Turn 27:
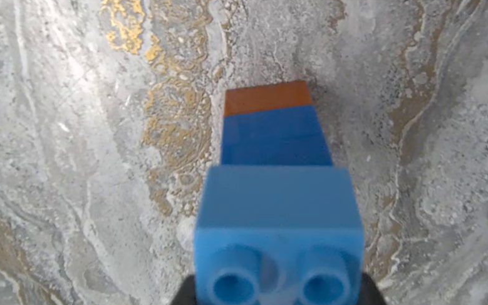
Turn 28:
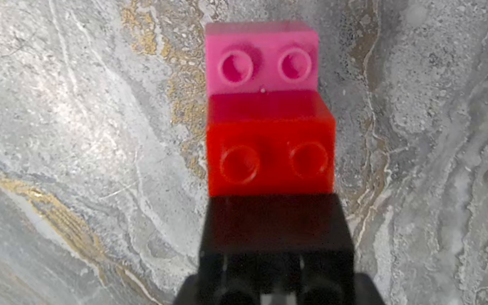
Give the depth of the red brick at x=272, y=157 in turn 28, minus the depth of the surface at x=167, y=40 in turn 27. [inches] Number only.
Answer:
-2.0
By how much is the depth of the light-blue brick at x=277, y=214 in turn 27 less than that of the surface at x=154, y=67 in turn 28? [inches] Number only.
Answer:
5.0
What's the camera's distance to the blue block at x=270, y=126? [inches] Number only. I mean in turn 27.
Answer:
5.6
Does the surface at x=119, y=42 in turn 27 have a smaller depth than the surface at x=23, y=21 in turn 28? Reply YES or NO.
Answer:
YES
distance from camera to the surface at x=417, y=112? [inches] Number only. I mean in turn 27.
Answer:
6.7
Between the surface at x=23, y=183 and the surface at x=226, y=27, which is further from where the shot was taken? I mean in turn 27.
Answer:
surface at x=23, y=183
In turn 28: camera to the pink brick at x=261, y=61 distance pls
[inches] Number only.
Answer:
4.2
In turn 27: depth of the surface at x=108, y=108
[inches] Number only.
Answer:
6.5
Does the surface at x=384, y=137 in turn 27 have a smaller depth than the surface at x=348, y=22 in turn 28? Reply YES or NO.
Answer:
YES
